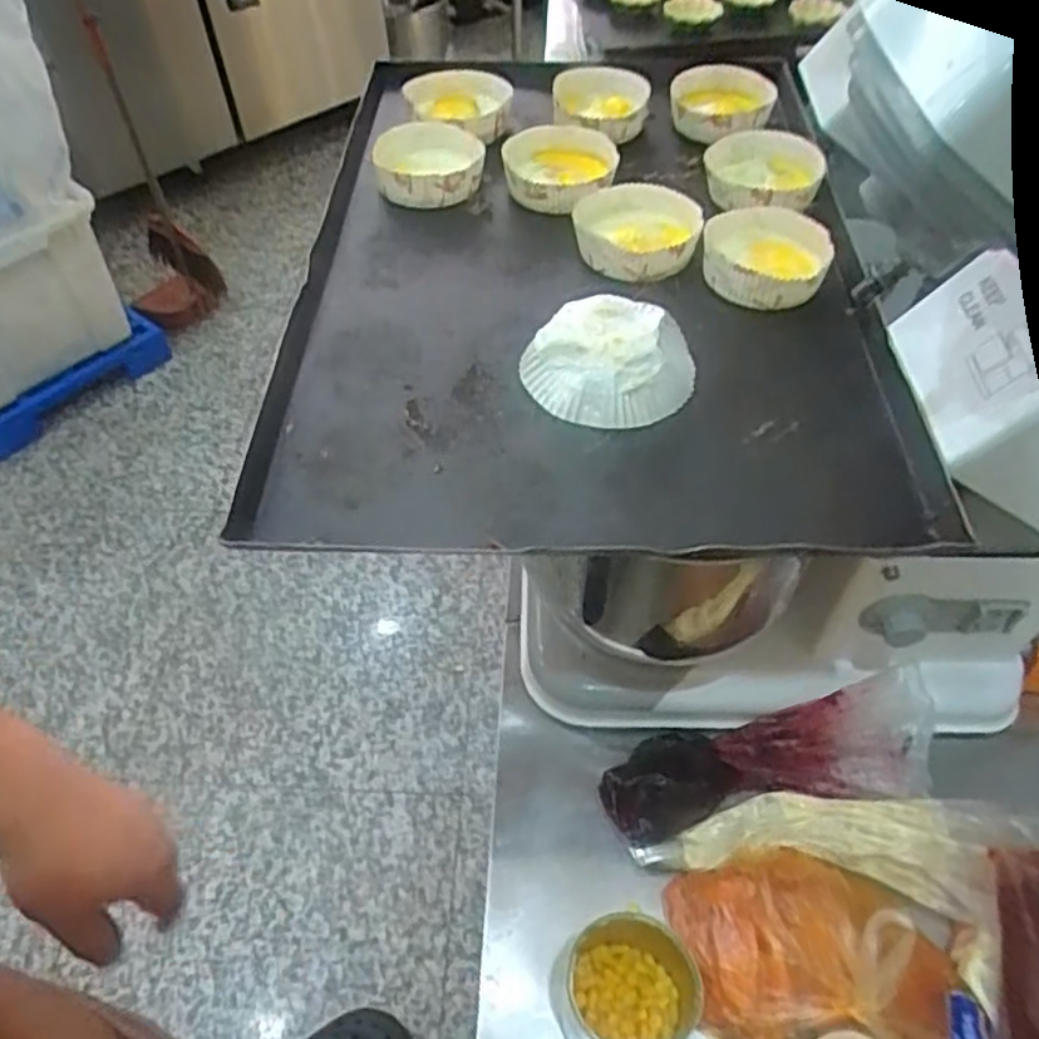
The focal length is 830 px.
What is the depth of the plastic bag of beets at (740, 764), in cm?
60.9
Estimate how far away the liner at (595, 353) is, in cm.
54.0
